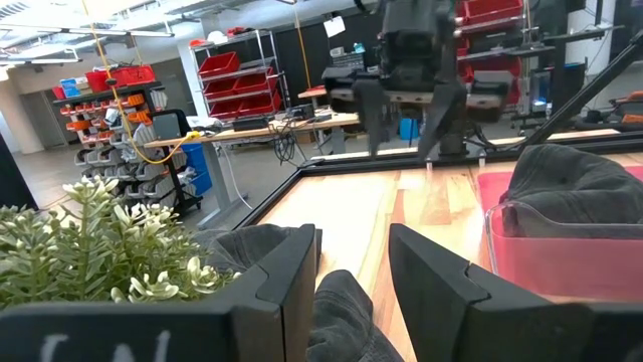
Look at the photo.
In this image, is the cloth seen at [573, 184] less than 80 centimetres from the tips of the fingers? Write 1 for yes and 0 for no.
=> 1
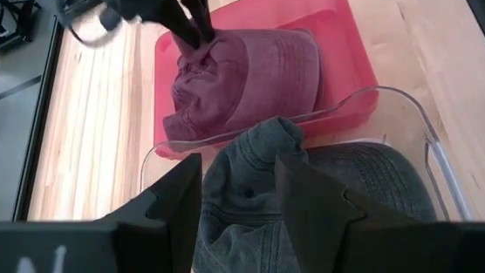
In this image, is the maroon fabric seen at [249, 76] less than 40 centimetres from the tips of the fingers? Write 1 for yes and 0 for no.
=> 1
